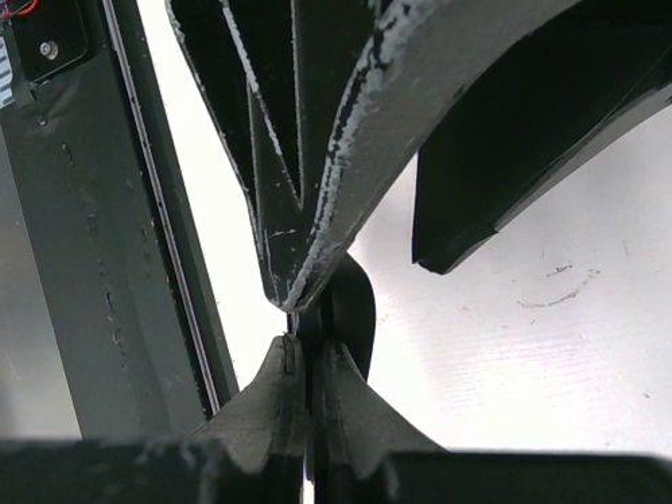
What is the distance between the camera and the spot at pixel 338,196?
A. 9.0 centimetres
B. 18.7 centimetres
A
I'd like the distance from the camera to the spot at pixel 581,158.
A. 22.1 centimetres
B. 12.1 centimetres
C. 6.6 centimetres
B
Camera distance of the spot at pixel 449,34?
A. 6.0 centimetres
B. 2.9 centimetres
A
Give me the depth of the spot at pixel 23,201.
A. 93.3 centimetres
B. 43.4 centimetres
B
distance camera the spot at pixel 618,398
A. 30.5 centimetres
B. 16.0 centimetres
A
